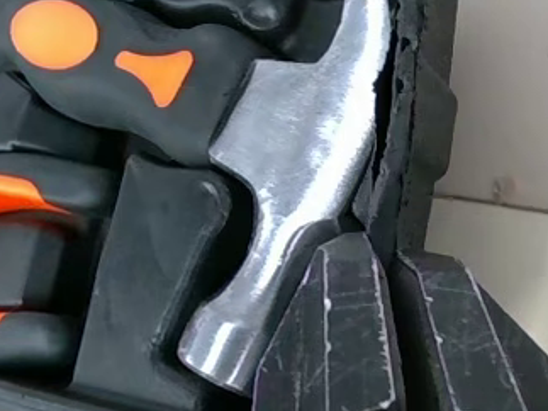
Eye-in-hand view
Q1. is the point at <241, 354> nearer to camera compared to the point at <357, 258>
A1. no

Q2. I want to know how far the point at <499, 333> is from the camera. (in cm)
A2. 7.0

Q3. Find the distance between the point at <116, 388> and the camera. (in cm)
A3. 12.7

Q4. Please tell me the depth of the point at <136, 94> as seen from the camera. (in cm)
A4. 15.3

